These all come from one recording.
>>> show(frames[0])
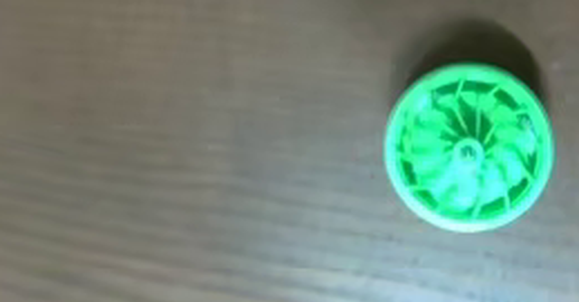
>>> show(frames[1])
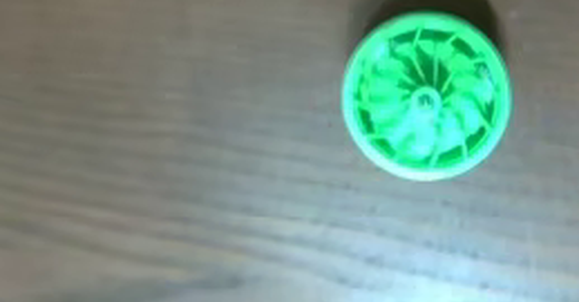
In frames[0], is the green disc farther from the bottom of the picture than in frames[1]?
No

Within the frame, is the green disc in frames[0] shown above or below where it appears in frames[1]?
Below

